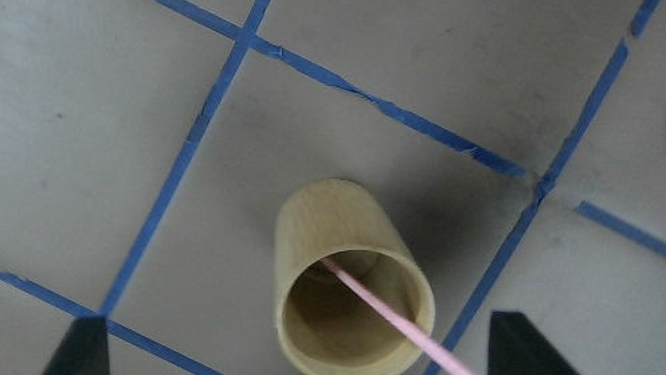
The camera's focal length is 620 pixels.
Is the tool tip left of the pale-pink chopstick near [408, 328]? yes
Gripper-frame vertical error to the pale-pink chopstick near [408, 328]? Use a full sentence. The up/down offset of the pale-pink chopstick near [408, 328] from the tool axis, in the end effector's frame, is 3.0 inches down.
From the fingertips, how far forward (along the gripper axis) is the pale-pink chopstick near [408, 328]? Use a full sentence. For the fingertips to be even with the pale-pink chopstick near [408, 328], the arm must advance 6.3 inches.
